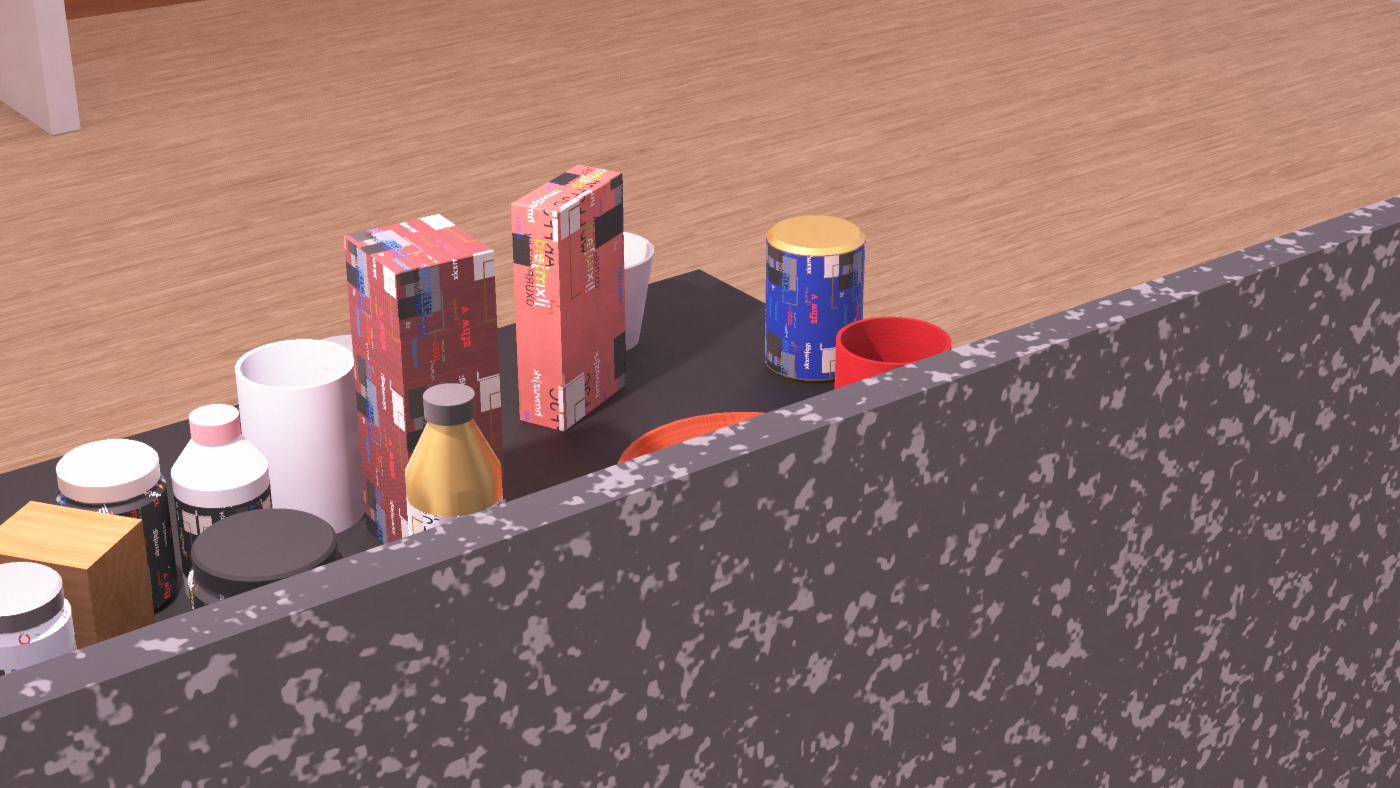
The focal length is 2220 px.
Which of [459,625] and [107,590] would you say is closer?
[459,625]

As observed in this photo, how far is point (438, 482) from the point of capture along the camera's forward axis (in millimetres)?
1291

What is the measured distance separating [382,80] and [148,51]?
0.555 metres

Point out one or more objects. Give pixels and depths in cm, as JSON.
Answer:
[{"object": "mug", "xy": [305, 426], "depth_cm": 143.3}, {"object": "can", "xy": [811, 293], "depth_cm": 164.3}]

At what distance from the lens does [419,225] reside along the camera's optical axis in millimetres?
1402

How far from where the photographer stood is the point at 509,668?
28.35 inches

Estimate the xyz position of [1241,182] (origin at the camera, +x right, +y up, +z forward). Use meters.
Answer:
(0.967, 0.378, 3.968)

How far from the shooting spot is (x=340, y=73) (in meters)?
4.542

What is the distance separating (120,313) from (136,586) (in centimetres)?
221.4

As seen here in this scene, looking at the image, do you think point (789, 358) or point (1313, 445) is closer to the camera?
point (1313, 445)

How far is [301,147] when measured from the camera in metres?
4.143

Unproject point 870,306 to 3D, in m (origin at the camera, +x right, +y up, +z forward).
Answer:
(0.267, 0.137, 3.479)

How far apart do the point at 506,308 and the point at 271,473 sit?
2034mm

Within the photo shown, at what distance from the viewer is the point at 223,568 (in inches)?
49.10

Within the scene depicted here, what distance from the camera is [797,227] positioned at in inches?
65.67

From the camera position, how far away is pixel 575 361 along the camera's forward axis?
1600mm

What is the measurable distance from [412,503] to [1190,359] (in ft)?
1.851

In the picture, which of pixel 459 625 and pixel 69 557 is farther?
pixel 69 557
